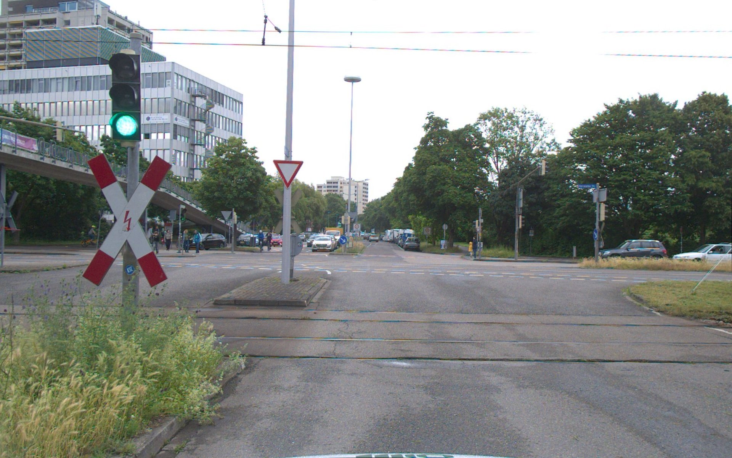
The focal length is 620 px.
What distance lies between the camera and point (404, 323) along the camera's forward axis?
11130mm

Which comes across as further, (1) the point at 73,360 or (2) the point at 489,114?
(2) the point at 489,114

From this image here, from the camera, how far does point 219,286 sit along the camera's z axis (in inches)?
654

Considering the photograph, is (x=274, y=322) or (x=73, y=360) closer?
(x=73, y=360)

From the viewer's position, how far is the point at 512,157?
64781mm

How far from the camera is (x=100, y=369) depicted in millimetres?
5218

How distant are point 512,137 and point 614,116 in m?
12.2

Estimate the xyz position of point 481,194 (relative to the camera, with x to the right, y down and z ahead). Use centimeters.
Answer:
(1169, -307, 6561)

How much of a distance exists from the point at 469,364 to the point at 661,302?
870 centimetres

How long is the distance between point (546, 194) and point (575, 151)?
4.55 meters

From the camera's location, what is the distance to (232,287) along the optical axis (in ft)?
54.0

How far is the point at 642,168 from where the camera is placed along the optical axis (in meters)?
50.8

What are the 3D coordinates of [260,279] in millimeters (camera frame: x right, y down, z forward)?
(-3342, 1542, 18488)

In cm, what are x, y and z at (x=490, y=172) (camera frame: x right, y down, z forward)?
(1230, -524, 6417)

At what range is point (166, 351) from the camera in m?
5.36

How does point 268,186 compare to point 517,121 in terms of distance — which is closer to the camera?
point 268,186

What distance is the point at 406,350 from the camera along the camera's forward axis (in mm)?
8410

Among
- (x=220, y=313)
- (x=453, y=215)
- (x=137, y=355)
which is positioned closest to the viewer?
(x=137, y=355)

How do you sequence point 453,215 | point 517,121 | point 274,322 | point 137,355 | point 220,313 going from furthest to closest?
1. point 517,121
2. point 453,215
3. point 220,313
4. point 274,322
5. point 137,355

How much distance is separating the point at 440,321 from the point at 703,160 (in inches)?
1846

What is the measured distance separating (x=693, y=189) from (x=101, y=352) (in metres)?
56.3

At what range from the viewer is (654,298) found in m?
15.0

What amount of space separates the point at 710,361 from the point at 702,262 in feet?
86.4
